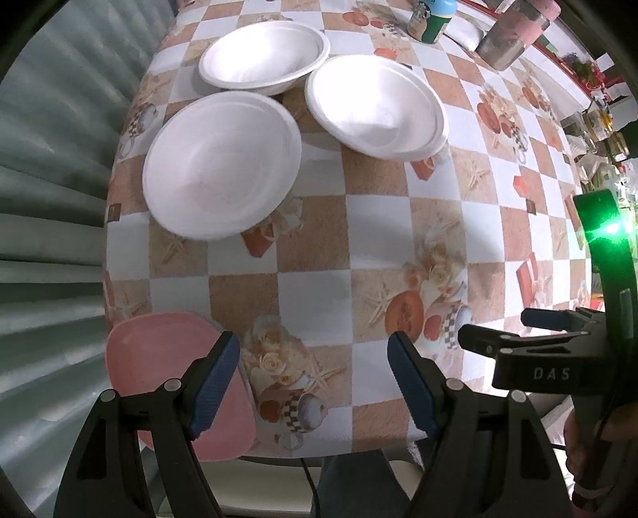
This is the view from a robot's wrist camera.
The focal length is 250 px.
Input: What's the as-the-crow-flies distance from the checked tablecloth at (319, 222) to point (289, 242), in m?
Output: Taking depth into account, the checked tablecloth at (319, 222) and point (289, 242) are 0.03 m apart.
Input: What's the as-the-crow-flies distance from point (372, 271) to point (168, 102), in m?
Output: Taking depth into account, point (372, 271) and point (168, 102) are 0.31 m apart.
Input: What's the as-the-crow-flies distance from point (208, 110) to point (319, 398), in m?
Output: Taking depth into account, point (208, 110) and point (319, 398) are 0.29 m apart.
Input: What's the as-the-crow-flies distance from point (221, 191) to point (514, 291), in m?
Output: Taking depth into account, point (221, 191) and point (514, 291) are 0.36 m apart.
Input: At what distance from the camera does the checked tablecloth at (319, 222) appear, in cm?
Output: The checked tablecloth at (319, 222) lies at roughly 22 cm from the camera.
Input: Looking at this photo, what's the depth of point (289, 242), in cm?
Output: Relative to the camera, point (289, 242) sits at a depth of 22 cm.
